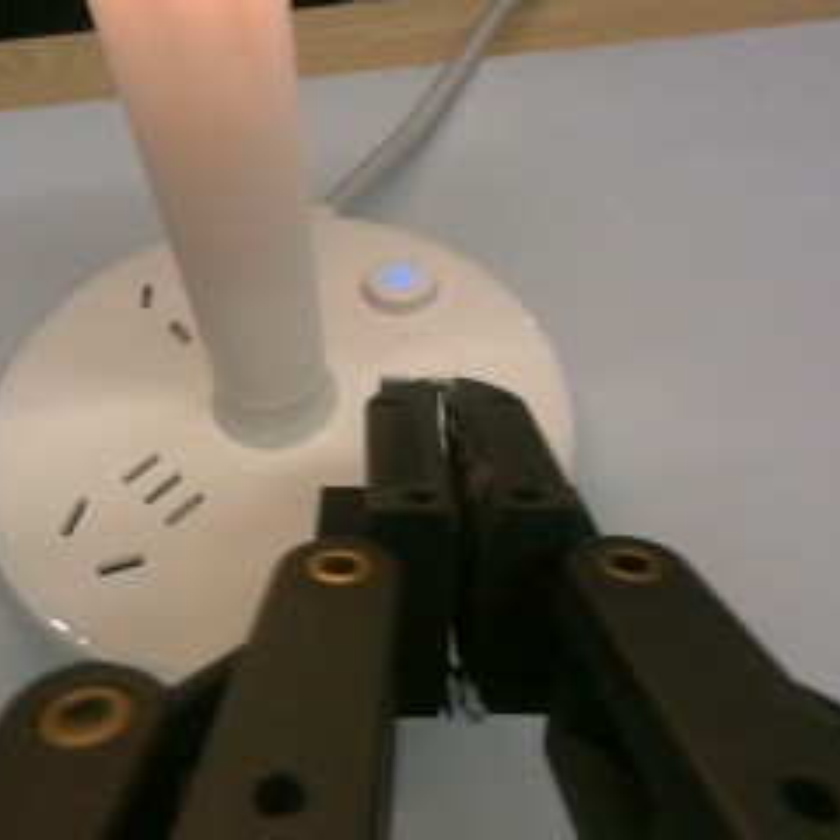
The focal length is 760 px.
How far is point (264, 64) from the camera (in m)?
0.092
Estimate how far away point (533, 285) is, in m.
0.210
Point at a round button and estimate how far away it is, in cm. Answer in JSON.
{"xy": [400, 285], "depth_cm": 16.5}
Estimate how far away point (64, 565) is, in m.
0.130
